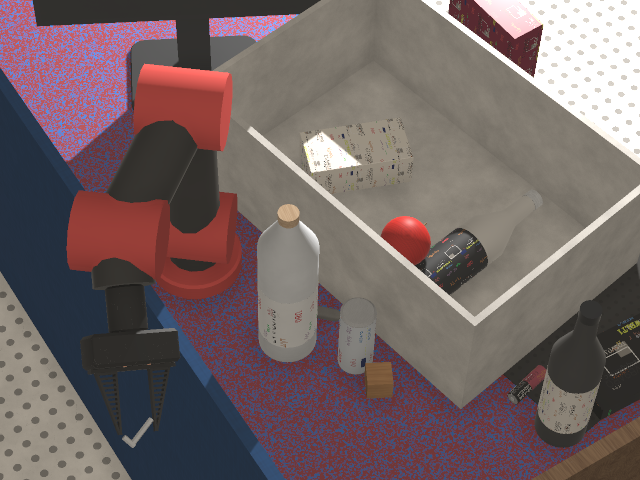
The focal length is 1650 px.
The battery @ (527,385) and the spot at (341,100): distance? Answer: 0.63 m.
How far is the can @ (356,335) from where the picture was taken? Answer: 2.39 m.
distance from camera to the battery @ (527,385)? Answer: 2.44 m.
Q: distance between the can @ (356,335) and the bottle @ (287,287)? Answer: 0.13 m.
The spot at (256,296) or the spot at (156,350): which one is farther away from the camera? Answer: The spot at (256,296).
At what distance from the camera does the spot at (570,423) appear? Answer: 2.35 m.
